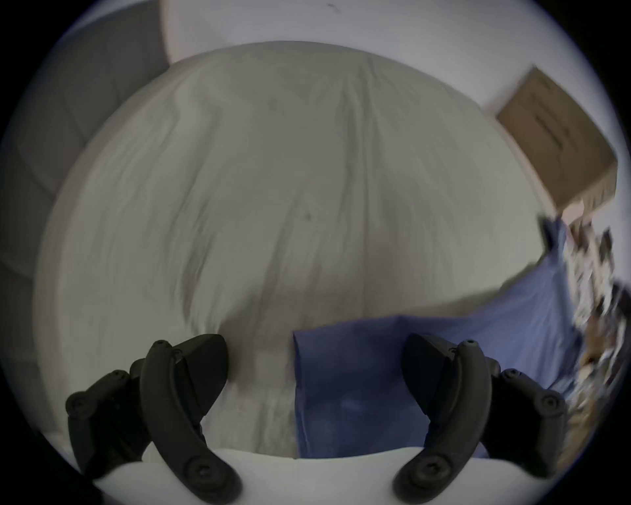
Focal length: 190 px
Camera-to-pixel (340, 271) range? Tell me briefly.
Roughly 10.2cm.
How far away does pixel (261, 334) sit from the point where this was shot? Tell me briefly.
Looks like 8.6cm.
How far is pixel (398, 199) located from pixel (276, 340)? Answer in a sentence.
It comes to 12.4cm.
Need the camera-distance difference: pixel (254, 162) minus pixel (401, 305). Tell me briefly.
2.2cm behind.
